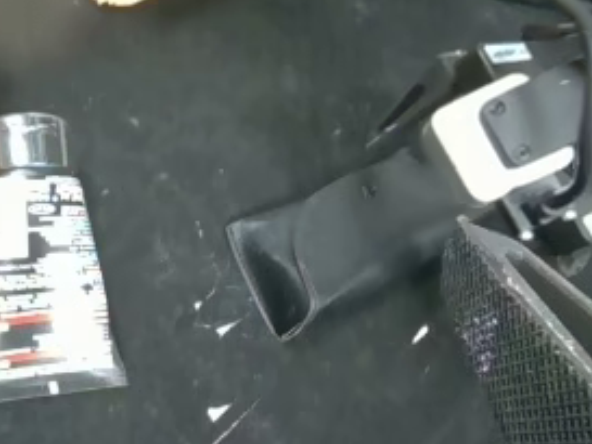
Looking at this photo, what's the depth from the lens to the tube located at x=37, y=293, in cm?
The depth of the tube located at x=37, y=293 is 30 cm.
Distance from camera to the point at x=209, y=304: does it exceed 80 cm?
no
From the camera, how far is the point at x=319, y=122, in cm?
From where the picture was taken, the point at x=319, y=122 is about 47 cm away.
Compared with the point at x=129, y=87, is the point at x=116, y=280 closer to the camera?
yes
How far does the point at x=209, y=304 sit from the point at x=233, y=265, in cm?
The real-world distance between the point at x=233, y=265 and the point at x=209, y=304 is approximately 3 cm.
